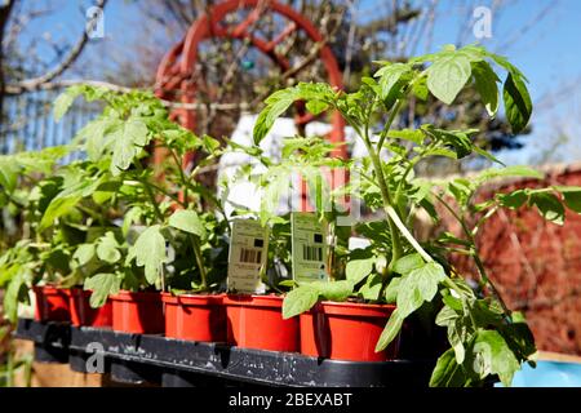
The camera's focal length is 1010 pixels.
| the red plastic pot at x=346, y=332 long side (centimetres) | 9.2 |
| true width of the plant label at x=247, y=256 (centimetres) | 4.0 |
| the young tomato plant at x=143, y=199 est. width (centimetres) | 20.9 |
